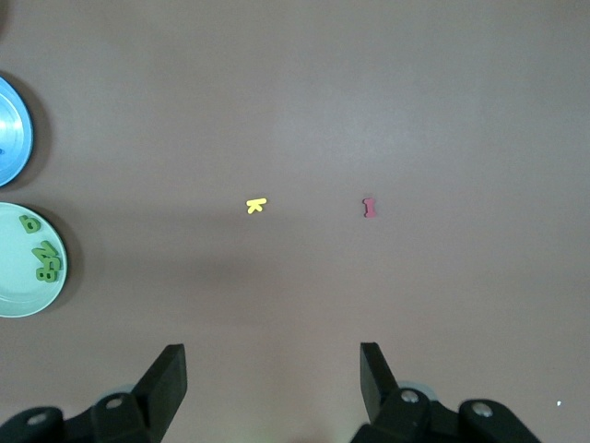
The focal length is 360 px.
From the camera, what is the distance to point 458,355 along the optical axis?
2.157 ft

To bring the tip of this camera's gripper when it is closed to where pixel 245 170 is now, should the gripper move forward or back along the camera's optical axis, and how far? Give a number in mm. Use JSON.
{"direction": "forward", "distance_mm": 433}

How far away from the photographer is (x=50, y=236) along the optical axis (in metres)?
0.61

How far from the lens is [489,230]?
0.62m

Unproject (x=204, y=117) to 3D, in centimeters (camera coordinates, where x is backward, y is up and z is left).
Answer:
(-58.3, 17.2, 15.2)

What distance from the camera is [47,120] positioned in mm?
580

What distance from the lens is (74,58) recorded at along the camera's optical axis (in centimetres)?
56.5

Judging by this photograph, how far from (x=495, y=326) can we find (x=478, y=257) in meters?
0.14

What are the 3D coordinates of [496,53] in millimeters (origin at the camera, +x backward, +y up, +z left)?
(-572, 273, -323)

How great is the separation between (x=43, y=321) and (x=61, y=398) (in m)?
0.15

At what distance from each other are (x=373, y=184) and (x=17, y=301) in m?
0.65

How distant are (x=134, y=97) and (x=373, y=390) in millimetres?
599

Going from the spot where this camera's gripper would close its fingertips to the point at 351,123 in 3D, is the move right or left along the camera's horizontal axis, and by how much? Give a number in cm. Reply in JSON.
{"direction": "right", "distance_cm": 10.1}

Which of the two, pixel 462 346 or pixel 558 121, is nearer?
pixel 558 121

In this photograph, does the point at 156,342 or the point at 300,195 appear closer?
the point at 300,195

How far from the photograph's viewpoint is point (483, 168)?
1.974ft

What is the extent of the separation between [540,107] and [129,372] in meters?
0.86

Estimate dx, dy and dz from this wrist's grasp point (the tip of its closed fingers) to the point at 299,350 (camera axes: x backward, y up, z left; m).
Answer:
(-0.487, -0.173, -0.015)

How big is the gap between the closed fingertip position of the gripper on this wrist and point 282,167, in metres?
0.46

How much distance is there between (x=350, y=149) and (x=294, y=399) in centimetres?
46.8

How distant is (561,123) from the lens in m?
0.59

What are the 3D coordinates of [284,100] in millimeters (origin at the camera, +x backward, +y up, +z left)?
(-580, 200, 20)

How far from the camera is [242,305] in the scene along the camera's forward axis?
63.5cm

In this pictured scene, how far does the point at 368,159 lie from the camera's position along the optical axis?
59.7 cm
